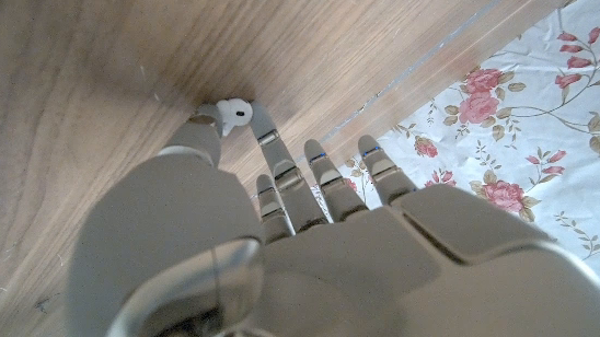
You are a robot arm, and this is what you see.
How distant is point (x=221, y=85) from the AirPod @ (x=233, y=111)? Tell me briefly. Straight line: 1.5 cm.
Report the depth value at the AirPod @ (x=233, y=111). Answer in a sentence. It's roughly 14.5 cm from the lens.
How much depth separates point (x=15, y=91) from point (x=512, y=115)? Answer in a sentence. Point (x=512, y=115) is farther by 38.4 cm.
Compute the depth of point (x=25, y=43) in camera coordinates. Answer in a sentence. I'd estimate 7.0 cm.
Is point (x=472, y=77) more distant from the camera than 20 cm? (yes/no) yes
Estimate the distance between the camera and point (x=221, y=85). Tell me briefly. Close to 13.6 cm.
